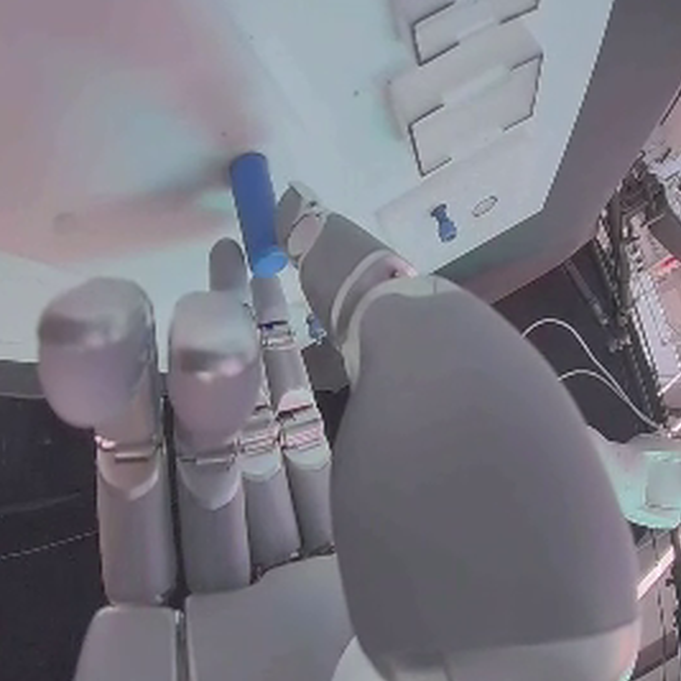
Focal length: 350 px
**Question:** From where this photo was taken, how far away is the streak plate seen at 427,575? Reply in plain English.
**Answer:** I don't see the streak plate anywhere in the frame.

**Question:** the depth at the small blue peg seen at 253,212? Reply in plain English.
**Answer:** The camera is 0.122 m from the small blue peg seen at 253,212.

